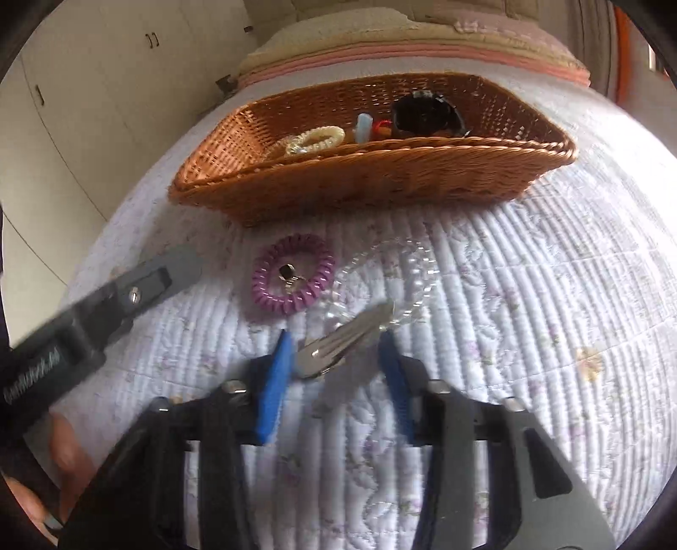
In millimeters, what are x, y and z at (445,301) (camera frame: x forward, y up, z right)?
(128, -14, 56)

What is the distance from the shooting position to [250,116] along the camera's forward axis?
0.241 meters

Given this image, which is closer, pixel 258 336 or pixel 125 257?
pixel 258 336

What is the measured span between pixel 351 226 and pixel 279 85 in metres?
0.737

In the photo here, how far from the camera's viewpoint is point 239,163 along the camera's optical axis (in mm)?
218

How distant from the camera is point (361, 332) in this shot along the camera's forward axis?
12.5 cm

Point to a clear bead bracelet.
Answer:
(406,275)

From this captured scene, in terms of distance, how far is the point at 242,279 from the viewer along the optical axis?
166 millimetres

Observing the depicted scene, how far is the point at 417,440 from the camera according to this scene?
0.218ft

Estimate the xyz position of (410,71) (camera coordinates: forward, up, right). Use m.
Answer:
(0.490, 0.512, 0.183)

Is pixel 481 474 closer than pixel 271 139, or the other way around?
pixel 481 474

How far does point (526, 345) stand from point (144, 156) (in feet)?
5.081

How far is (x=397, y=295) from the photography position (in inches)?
5.37

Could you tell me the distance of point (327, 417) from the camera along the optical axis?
108mm

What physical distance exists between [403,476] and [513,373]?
0.068 metres

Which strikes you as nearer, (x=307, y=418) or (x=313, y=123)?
(x=307, y=418)

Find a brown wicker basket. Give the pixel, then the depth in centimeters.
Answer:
(381, 182), 14.8 centimeters

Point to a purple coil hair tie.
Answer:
[293,274]

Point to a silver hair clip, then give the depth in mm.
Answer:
(343, 341), 122 mm

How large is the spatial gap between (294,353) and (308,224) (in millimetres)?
94

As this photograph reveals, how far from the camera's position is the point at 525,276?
0.123 metres
